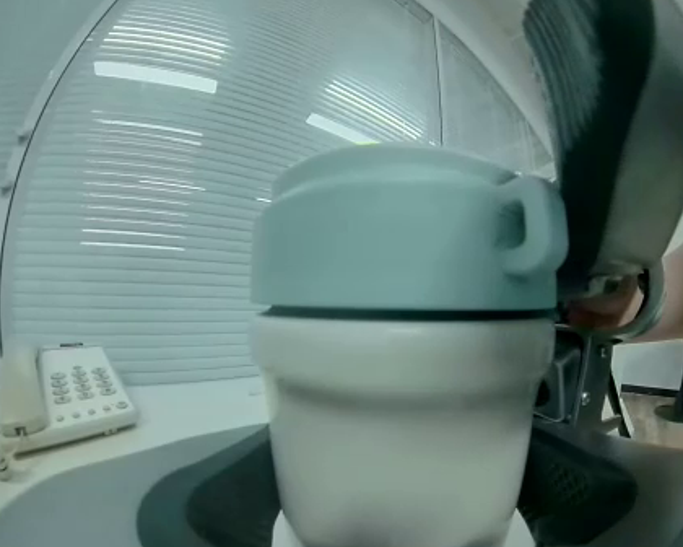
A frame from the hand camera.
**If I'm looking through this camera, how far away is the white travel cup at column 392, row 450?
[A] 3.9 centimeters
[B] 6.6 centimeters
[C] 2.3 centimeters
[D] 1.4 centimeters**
[A]

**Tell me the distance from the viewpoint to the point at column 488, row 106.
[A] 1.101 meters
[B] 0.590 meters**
[A]

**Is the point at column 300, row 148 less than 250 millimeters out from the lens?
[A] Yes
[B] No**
[B]

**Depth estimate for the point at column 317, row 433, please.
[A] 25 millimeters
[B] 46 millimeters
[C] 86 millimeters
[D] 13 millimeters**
[B]

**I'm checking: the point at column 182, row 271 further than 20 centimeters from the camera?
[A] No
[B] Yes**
[B]

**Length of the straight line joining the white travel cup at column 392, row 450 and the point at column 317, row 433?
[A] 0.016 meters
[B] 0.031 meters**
[A]

